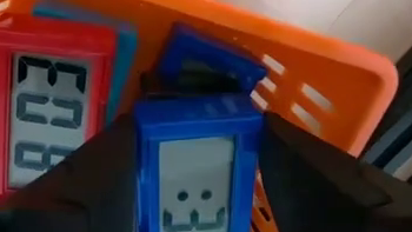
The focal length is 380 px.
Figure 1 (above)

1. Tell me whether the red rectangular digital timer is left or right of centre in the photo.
left
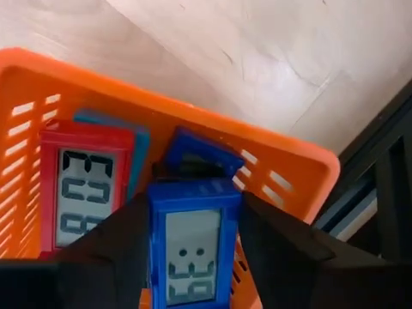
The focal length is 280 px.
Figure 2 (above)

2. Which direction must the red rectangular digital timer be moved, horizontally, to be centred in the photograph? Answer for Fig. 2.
right
